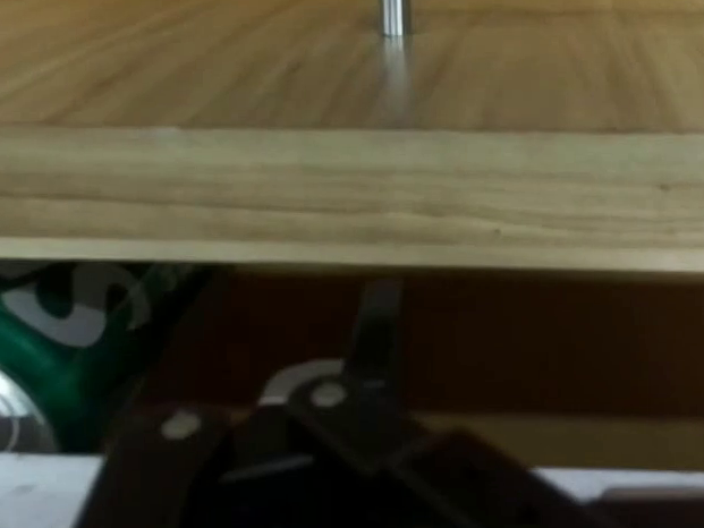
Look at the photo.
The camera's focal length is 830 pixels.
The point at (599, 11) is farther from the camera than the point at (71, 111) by 67mm.
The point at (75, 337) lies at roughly 183mm from the camera.
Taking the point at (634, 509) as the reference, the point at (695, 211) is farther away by 37mm.
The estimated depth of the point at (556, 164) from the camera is 128mm.
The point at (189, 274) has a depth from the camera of 232mm.
